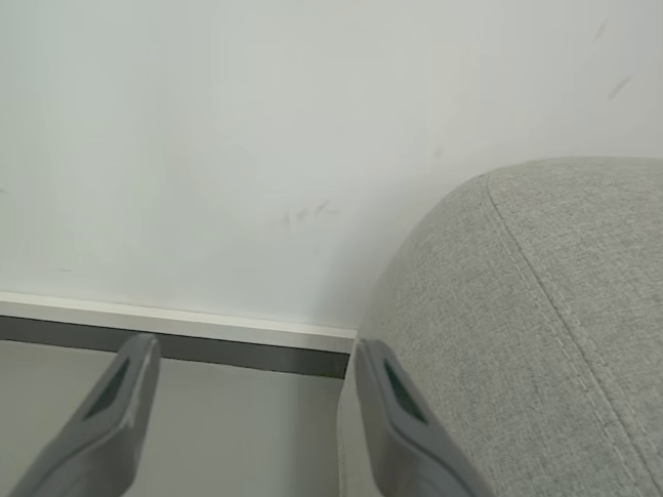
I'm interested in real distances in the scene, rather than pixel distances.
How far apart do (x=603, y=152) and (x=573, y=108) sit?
2.04 inches

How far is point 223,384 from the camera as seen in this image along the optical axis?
540 mm

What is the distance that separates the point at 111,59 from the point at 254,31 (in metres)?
0.12

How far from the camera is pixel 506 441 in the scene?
0.565 ft

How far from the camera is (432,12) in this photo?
15.74 inches

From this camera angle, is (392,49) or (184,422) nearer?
(392,49)

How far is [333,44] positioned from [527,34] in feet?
0.47

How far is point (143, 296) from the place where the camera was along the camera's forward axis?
0.53 metres

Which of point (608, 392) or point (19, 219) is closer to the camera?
point (608, 392)

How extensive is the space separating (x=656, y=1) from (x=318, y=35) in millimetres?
244

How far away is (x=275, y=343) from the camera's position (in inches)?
21.79

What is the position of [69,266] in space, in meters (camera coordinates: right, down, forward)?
(-0.281, 0.017, 0.502)

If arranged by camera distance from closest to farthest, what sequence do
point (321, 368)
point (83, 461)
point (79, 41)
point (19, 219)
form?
1. point (83, 461)
2. point (79, 41)
3. point (19, 219)
4. point (321, 368)

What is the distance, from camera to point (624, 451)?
147 mm

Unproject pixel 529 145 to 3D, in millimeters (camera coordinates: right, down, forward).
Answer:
(163, -86, 458)

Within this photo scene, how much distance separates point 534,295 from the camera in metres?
0.21

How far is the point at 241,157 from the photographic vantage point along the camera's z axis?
0.45m

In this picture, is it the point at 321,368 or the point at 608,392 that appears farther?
the point at 321,368

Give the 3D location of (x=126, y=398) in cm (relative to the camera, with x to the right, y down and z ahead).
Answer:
(-3.7, 2.6, 8.2)

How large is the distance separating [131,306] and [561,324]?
0.46 m

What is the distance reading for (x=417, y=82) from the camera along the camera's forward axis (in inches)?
16.77

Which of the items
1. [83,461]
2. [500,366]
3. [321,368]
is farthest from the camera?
[321,368]

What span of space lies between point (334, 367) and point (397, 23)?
14.01 inches
